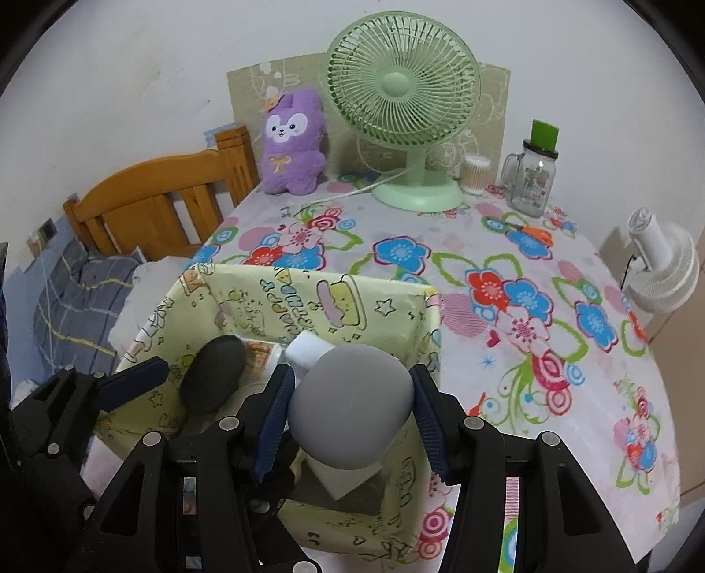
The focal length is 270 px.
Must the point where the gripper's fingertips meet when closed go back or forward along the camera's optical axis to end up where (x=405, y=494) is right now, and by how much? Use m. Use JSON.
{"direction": "back", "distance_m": 0.035}

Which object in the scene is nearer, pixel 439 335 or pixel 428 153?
pixel 439 335

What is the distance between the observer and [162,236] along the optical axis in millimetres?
698

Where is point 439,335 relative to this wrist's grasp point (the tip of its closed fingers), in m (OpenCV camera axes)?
(0.048, -0.018, 0.013)

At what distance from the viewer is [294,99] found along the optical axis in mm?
421

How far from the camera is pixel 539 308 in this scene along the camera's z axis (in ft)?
0.89

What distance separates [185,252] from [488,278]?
825mm

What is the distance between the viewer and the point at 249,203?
49.3cm

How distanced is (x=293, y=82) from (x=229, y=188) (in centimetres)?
29.3

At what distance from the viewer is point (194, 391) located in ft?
0.59

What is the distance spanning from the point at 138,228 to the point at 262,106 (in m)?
0.58

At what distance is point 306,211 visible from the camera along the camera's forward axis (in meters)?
0.45

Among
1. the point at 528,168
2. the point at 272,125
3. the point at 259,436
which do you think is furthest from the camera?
the point at 272,125

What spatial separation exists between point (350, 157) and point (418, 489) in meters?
0.60

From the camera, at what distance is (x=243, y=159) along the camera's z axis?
512 mm

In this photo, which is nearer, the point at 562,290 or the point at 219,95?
the point at 562,290

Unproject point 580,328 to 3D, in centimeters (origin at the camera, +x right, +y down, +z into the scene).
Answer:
(28.3, 3.3, 24.3)

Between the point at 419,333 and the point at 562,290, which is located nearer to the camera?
the point at 419,333

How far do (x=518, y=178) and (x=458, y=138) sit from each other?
0.530 ft

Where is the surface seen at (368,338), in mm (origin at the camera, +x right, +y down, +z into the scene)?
(13, 27, 200)

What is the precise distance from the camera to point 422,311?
0.17m

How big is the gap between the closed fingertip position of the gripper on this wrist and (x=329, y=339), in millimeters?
85

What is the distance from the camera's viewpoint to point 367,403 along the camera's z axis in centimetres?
10.0

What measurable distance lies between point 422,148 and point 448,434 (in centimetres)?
39.1

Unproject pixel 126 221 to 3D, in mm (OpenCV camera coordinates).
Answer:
(-738, -267, 639)

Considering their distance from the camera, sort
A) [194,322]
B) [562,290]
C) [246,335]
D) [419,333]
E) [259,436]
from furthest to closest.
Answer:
1. [562,290]
2. [246,335]
3. [194,322]
4. [419,333]
5. [259,436]

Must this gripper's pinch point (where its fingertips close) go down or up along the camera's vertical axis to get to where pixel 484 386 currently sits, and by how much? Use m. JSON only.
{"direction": "down", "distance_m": 0.040}
